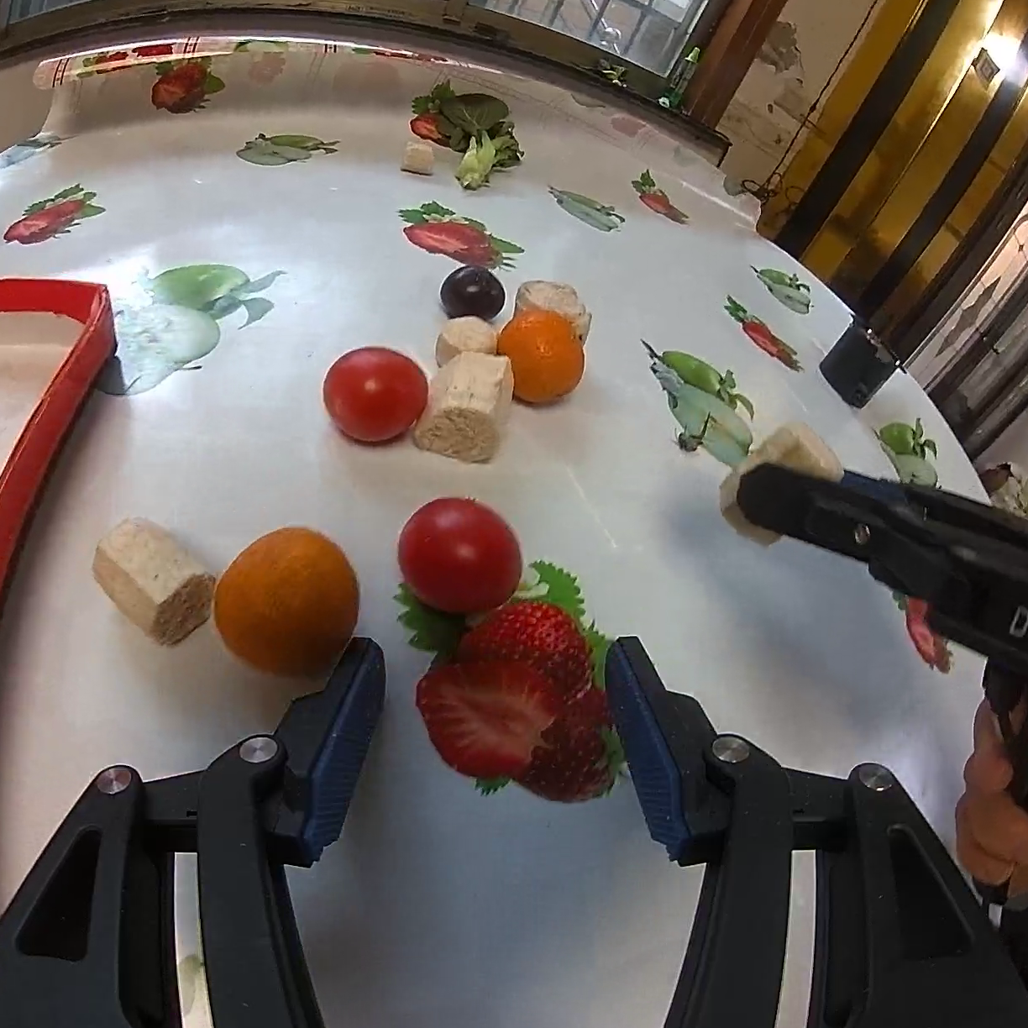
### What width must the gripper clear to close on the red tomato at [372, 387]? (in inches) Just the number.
1.3

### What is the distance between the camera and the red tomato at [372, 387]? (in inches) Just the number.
6.0

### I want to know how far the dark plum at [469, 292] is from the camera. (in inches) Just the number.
8.3

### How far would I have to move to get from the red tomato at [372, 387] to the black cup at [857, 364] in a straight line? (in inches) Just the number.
16.1

